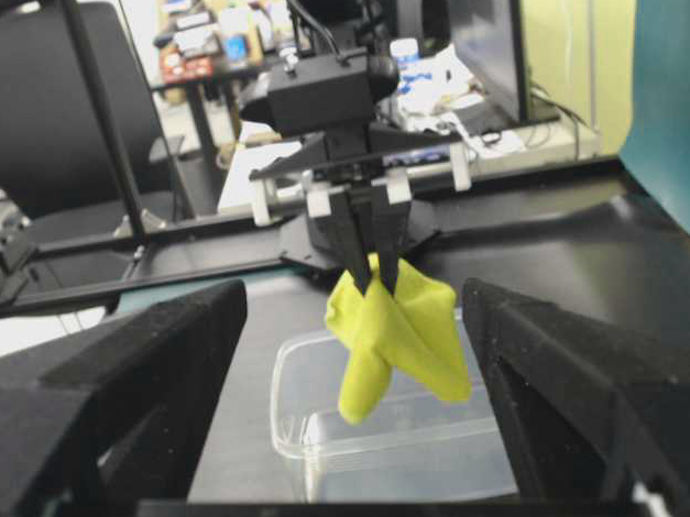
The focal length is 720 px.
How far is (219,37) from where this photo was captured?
2052mm

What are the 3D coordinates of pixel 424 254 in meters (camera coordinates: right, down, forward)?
(0.090, -0.004, 0.817)

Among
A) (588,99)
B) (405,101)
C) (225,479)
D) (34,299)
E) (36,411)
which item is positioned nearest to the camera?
(36,411)

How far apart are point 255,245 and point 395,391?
0.363 m

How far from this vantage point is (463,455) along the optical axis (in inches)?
18.84

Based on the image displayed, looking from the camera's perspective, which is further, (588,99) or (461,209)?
(588,99)

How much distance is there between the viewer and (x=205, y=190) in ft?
7.321

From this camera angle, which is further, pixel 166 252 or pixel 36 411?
pixel 166 252

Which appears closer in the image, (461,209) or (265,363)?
(265,363)

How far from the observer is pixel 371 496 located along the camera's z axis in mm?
492

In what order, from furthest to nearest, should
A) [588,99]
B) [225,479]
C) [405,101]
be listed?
1. [588,99]
2. [405,101]
3. [225,479]

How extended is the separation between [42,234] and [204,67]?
2.166 ft

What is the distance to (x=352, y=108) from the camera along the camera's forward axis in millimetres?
388

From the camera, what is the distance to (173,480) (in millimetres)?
117

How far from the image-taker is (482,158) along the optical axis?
3.860 feet

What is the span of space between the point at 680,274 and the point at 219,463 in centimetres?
47.8

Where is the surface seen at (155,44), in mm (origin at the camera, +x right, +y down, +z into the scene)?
(-559, -632, 2117)

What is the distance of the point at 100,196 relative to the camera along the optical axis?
1.823 meters

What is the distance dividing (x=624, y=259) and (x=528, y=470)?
68.3 cm

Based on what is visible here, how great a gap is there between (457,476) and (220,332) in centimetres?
38.9

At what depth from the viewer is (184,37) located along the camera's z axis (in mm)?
2055

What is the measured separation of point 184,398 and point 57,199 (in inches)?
72.39

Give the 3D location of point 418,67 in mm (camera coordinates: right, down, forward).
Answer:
(171, -443, 1665)
